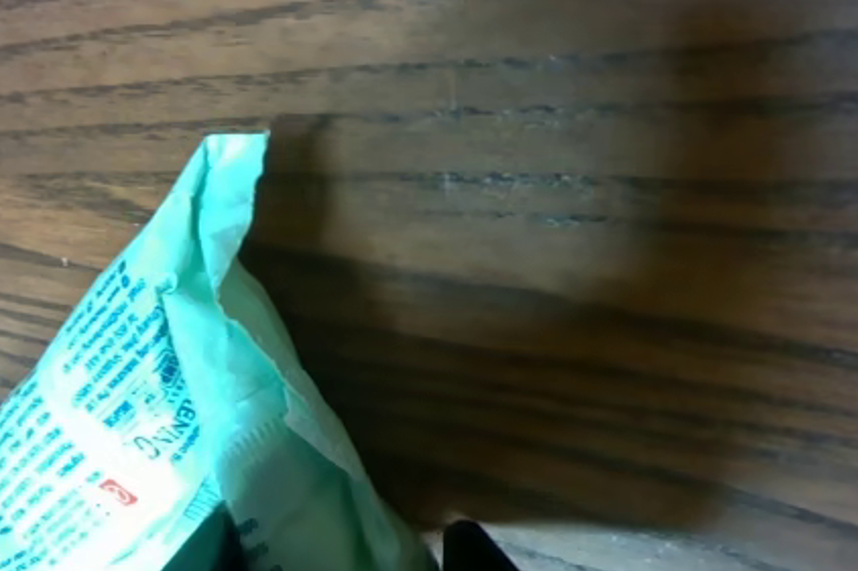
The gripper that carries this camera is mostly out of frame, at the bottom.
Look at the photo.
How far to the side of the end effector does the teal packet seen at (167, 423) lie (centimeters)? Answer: Left: 2.6 centimeters
